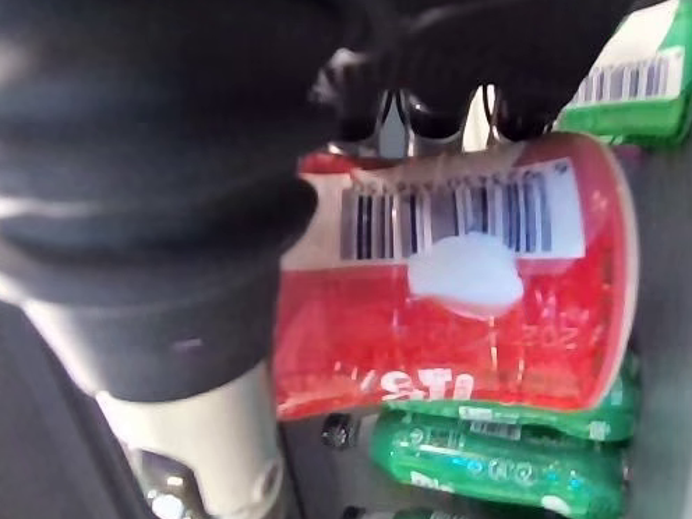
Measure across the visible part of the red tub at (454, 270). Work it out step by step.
Physical span ≈ 5.6 cm
Edges: (451, 157), (458, 398)
Span in the image = √((458 − 451)² + (398 − 157)²) = 241 px
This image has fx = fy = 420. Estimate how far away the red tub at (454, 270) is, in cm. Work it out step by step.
Depth = focal length × physical span ÷ span in the image = 420 × 5.6 ÷ 241 = 9.8 cm
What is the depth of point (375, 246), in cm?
9.4
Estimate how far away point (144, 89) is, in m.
0.040
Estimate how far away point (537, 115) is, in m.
0.100
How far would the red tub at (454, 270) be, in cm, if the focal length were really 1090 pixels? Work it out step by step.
Depth = focal length × physical span ÷ span in the image = 1090 × 5.6 ÷ 241 = 25.3 cm
